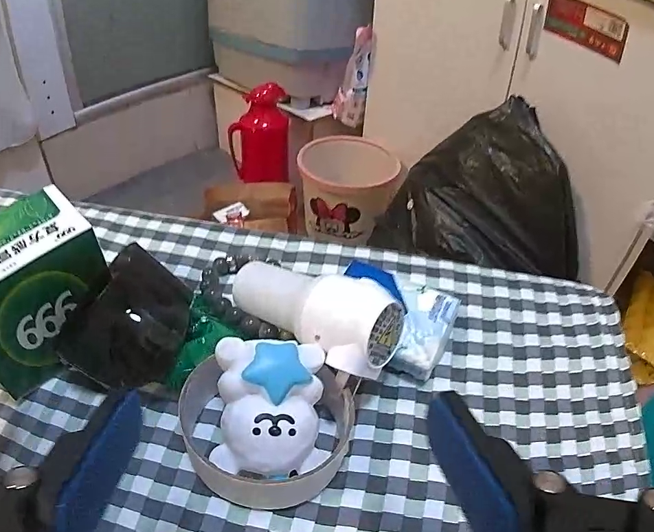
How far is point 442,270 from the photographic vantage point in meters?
0.294

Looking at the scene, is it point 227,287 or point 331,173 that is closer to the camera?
point 227,287

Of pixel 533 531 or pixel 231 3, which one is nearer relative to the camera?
pixel 533 531

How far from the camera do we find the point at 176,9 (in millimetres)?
1046

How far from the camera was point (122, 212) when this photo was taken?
321 millimetres

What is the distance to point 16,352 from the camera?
0.180m

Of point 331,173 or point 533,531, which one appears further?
point 331,173

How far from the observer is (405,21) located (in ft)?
2.550

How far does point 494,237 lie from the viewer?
2.266 ft

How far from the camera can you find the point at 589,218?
68.0 cm

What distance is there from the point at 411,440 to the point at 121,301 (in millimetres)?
165

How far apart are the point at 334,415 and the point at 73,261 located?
0.515 ft

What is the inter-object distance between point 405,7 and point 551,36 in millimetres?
320

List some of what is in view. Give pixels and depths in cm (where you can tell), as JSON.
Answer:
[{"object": "low grey ring container", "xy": [208, 471]}, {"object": "checked tabletop", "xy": [527, 366], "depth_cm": 24.0}, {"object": "tissue pack", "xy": [424, 325], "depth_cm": 23.6}, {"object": "black pouch", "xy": [125, 328], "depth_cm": 19.3}, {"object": "white bottle", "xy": [314, 308], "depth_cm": 20.4}]

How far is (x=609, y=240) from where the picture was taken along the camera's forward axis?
2.176 ft

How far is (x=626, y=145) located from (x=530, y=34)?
0.247 m

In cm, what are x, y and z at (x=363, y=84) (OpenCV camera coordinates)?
(9.4, -43.2, 94.7)

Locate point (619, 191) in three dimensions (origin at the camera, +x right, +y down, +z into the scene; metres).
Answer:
(0.518, -0.132, 0.611)
